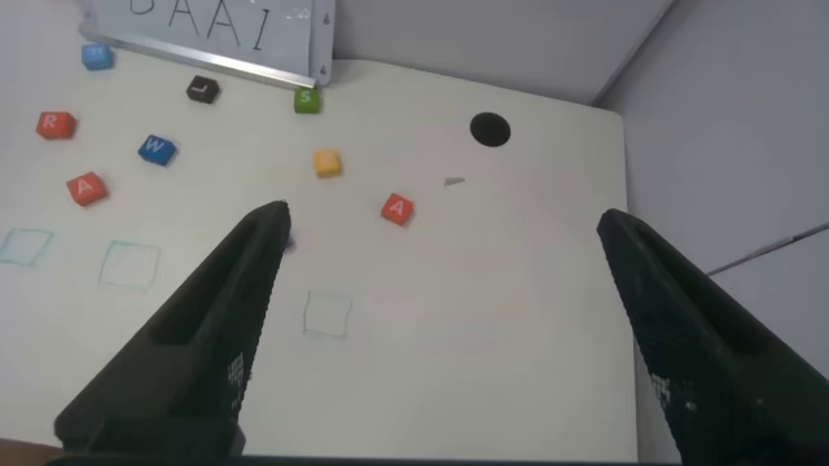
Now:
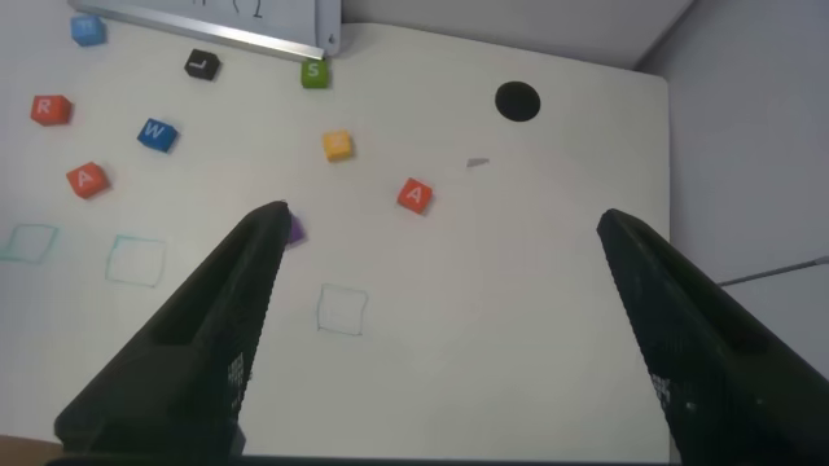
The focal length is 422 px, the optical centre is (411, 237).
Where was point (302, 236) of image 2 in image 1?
[292, 244]
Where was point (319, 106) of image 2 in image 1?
[310, 129]
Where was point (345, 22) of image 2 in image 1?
[335, 58]
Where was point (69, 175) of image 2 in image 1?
[69, 183]
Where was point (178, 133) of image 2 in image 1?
[176, 149]
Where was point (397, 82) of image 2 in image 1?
[381, 110]
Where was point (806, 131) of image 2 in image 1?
[731, 150]
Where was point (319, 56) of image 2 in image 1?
[311, 85]
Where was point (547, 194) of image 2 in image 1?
[518, 211]
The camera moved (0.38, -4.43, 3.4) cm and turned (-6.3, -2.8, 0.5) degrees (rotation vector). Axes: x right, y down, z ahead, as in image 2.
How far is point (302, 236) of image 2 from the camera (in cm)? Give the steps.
Same point in image 1: (292, 244)
Lens distortion: small
With the camera's turn undone = (292, 244) rotated by (6.3, 2.8, -0.5) degrees = (313, 199)
Disparity in y = 199 − 236 = -37 px
Pixels from centre = 199 − 237 = -38 px
Depth = (focal length × move down − pixels from centre × move ahead) / disparity = (422 × (-4.43) − (-38) × 3.4) / (-37) = (-1869.46 − (-129.2)) / (-37) = -1740.26 / (-37) = 47.0 cm
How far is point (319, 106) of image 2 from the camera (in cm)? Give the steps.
Same point in image 1: (310, 129)
Lens distortion: small
With the camera's turn undone = (310, 129) rotated by (6.3, 2.8, -0.5) degrees = (327, 80)
Disparity in y = 80 − 106 = -26 px
Pixels from centre = 80 − 237 = -157 px
Depth = (focal length × move down − pixels from centre × move ahead) / disparity = (422 × (-4.43) − (-157) × 3.4) / (-26) = (-1869.46 − (-533.8)) / (-26) = -1335.66 / (-26) = 51.4 cm
